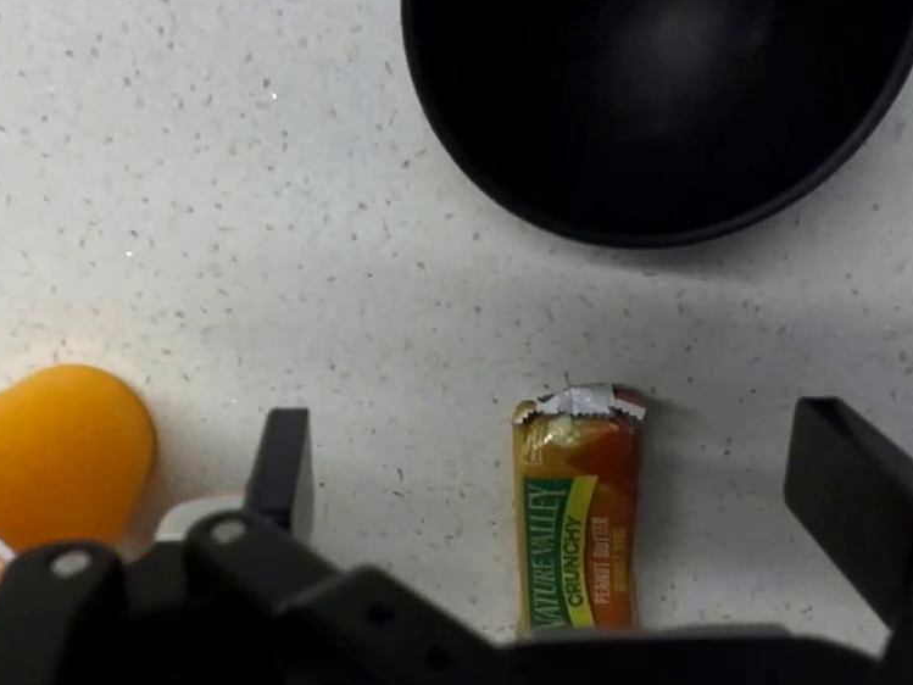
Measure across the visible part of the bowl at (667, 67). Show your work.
Actual size ≈ 11.6 cm
Edge pixels: (411, 78), (905, 78)
Size in pixels = 905 - 411 = 494 px
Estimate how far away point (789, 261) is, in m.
0.29
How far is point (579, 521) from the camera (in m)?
0.30
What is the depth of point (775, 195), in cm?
22.3
